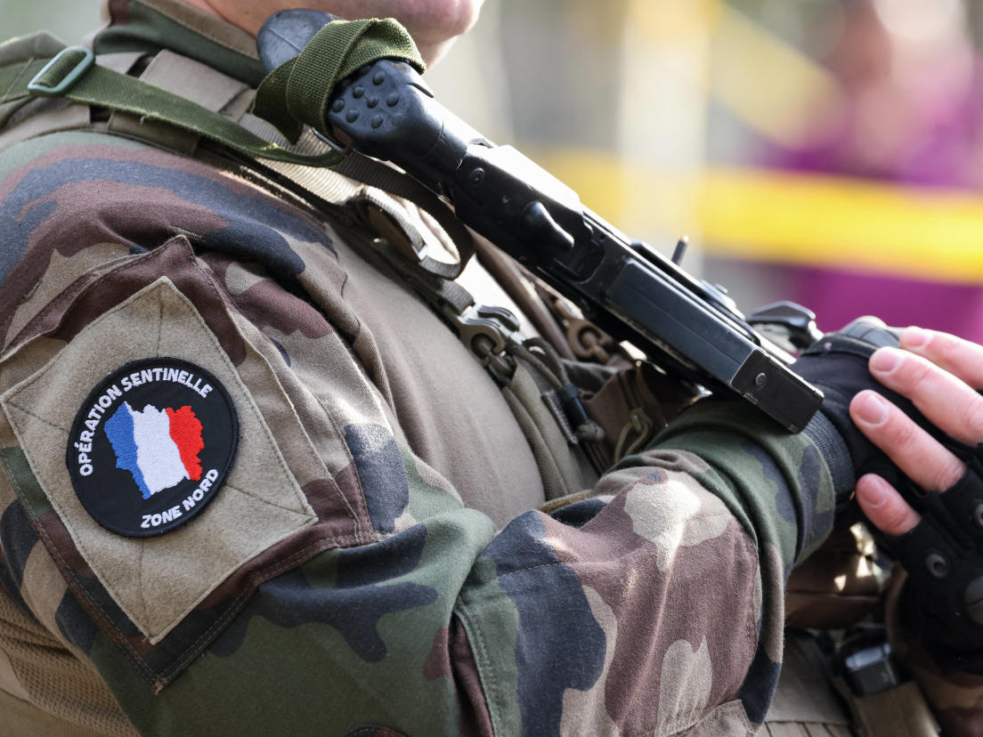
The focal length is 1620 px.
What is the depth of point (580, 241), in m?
0.77
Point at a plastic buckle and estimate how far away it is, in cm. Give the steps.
Location: (69, 76)
Edge pixels: (32, 92), (91, 50)
Apparent span = sqrt((91 - 32)**2 + (92 - 50)**2) = 72 px
Actual span ~ 3.5 cm
Depth = focal length * actual span / apparent span = 1620 * 3.5 / 72 = 78.8 cm
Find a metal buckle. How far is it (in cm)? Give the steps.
Location: (489, 337)
Edge pixels: (472, 305), (510, 381)
Apparent span = sqrt((510 - 472)**2 + (381 - 305)**2) = 85 px
Actual span ~ 4.3 cm
Depth = focal length * actual span / apparent span = 1620 * 4.3 / 85 = 82.0 cm
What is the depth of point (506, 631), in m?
0.64
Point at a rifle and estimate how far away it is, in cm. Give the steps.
Location: (558, 236)
Edge pixels: (262, 28), (815, 408)
Apparent span = sqrt((815 - 262)**2 + (408 - 28)**2) = 671 px
Actual span ~ 31.8 cm
Depth = focal length * actual span / apparent span = 1620 * 31.8 / 671 = 76.8 cm
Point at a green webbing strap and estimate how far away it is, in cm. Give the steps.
Location: (140, 103)
Edge pixels: (0, 69), (335, 163)
Apparent span = sqrt((335 - 0)**2 + (163 - 69)**2) = 348 px
Actual span ~ 16.6 cm
Depth = focal length * actual span / apparent span = 1620 * 16.6 / 348 = 77.3 cm
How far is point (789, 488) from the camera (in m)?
0.76
